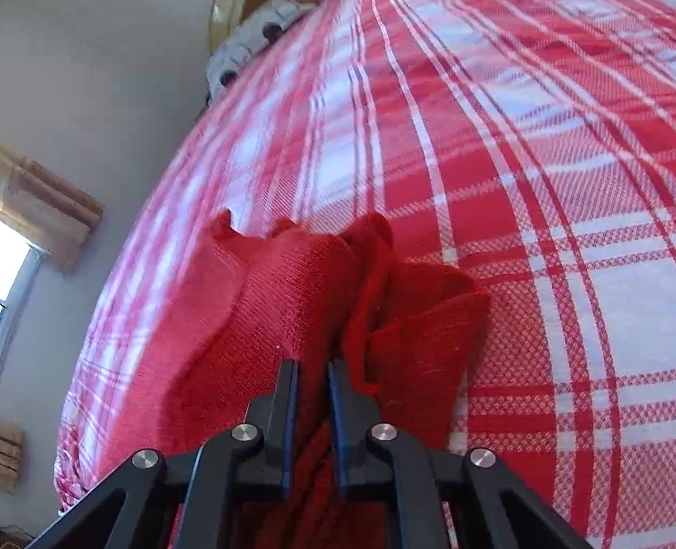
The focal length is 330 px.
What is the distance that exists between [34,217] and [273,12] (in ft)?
4.703

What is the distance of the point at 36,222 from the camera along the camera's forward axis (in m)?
1.034

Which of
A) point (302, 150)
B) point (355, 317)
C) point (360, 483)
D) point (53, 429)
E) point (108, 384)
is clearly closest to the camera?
point (360, 483)

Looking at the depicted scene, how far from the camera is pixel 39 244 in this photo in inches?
42.26

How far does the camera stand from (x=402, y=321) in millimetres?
130

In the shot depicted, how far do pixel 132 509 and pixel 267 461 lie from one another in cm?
3.6

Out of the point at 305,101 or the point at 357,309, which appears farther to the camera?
the point at 305,101

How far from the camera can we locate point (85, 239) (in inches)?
47.74

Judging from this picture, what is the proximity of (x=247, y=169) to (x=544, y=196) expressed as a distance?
0.369 meters

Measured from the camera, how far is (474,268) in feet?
0.449

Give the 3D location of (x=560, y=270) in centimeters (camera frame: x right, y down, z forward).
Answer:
(9.1, -0.2, 10.9)

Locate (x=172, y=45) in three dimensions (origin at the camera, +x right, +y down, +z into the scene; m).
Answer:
(-0.959, -1.410, 1.404)

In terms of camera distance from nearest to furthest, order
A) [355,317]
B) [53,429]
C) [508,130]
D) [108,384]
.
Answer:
[355,317] → [508,130] → [108,384] → [53,429]

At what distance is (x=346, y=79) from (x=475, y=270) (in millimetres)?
338

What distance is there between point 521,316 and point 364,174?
0.164 metres

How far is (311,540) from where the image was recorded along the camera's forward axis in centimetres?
9.1

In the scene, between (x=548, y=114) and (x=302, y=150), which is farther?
(x=302, y=150)

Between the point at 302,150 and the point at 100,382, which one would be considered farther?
the point at 100,382

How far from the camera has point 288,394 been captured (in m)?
0.094

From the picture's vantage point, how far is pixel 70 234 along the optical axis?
115.6 centimetres

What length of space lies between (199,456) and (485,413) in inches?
3.78

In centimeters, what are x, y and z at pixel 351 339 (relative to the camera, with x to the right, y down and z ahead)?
(0.6, 2.6, 12.6)

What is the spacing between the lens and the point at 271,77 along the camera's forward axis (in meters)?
0.650
